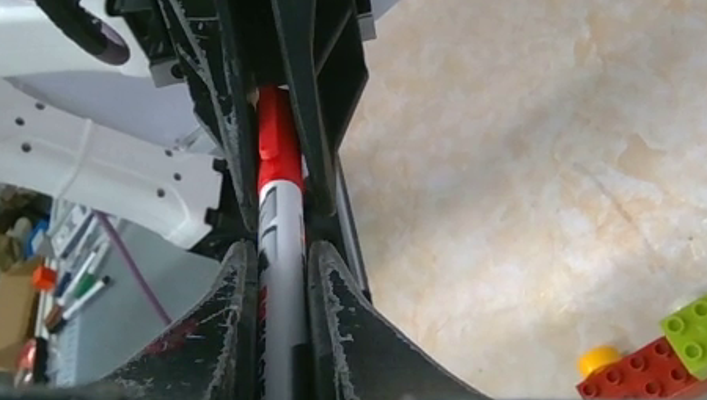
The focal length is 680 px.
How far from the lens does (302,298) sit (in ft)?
0.358

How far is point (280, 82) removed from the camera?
18.6cm

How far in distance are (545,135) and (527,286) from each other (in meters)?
0.121

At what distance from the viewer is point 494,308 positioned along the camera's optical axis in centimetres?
51.3

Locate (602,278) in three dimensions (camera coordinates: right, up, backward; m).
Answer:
(0.165, -0.052, -0.467)

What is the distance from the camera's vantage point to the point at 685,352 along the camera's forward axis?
370 millimetres

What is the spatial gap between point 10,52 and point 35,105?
121 millimetres

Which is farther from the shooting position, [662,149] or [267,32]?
[662,149]

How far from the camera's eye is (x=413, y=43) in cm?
68.8

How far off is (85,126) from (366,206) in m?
0.270

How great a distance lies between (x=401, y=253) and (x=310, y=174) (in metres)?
0.434

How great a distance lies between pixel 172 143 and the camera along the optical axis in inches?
36.17

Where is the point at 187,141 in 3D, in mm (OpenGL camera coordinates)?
(-223, 78, -897)

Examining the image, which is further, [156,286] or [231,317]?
[156,286]

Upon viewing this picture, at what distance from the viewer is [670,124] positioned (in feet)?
1.559

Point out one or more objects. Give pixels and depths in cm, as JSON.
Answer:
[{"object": "pale barrel", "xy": [280, 236], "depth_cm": 13.5}, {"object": "red cap", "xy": [277, 138], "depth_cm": 16.6}]

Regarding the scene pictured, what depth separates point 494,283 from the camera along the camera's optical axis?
521mm
